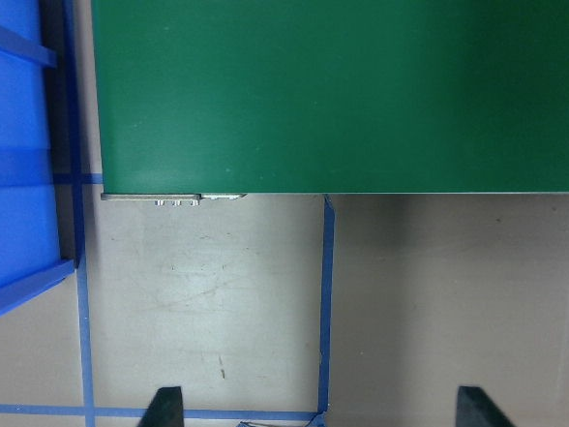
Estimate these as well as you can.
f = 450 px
the blue plastic bin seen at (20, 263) less than 41cm from the end effector fingertips
Reply YES or NO.
Answer:
YES
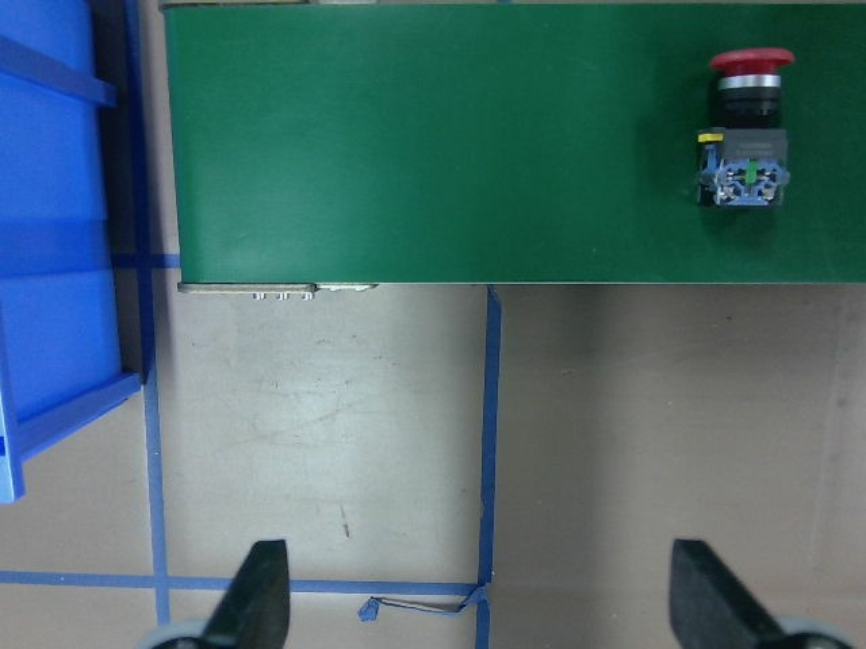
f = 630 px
the red-capped button less than 20cm from the end effector fingertips
Reply YES or NO.
Answer:
NO
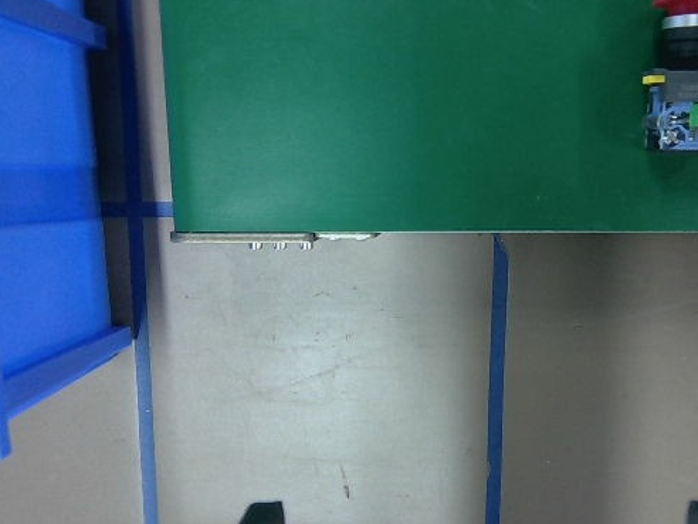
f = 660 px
the blue plastic bin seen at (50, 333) less than 50cm from the end effector fingertips
Reply YES or NO.
Answer:
YES
